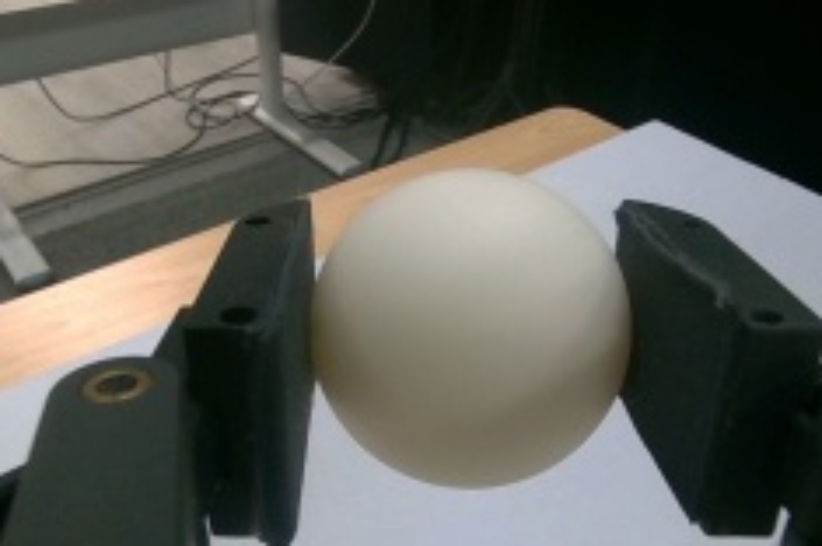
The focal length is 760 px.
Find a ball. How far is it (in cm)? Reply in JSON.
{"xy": [470, 323], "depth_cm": 9.8}
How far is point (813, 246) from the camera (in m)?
0.544
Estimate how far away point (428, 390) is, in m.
0.099
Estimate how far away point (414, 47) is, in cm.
207.4
